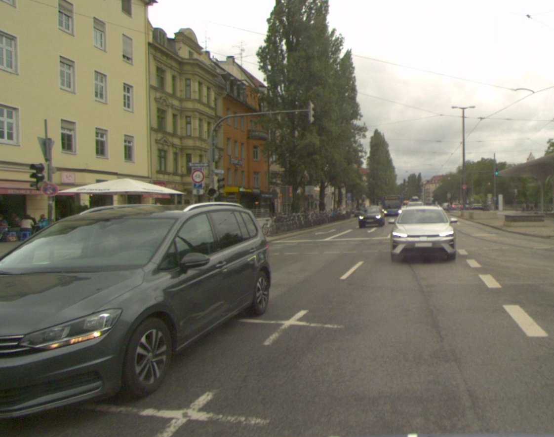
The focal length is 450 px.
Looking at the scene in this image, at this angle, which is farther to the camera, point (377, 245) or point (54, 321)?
point (377, 245)

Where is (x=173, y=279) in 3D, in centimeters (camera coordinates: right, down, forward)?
(-87, 58, 477)

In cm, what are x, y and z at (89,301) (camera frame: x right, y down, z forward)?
(-143, 69, 440)

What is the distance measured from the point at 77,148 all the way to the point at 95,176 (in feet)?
6.55

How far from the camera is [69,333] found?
3870 mm

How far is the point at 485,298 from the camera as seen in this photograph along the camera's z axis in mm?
7393

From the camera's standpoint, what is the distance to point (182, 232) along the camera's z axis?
17.6ft

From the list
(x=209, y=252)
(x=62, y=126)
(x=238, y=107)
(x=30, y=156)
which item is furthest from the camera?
(x=238, y=107)

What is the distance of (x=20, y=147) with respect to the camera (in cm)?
2826

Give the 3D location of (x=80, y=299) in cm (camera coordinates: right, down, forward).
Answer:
(-144, 64, 422)

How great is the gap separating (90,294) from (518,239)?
18.9m

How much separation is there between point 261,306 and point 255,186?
52183mm

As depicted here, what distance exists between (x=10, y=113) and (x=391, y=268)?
24001mm

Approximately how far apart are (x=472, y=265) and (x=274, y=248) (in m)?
9.91

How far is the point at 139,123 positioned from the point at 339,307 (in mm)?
33099

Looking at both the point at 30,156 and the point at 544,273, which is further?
the point at 30,156

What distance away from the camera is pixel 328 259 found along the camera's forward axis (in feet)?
48.1

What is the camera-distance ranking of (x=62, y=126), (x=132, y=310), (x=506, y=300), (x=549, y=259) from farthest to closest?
(x=62, y=126) → (x=549, y=259) → (x=506, y=300) → (x=132, y=310)

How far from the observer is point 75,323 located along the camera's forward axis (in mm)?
4014

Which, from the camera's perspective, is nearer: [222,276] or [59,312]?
[59,312]

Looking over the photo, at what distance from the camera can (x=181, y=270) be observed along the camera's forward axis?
17.3ft

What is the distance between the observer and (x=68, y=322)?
156 inches

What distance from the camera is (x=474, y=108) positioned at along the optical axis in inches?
2124
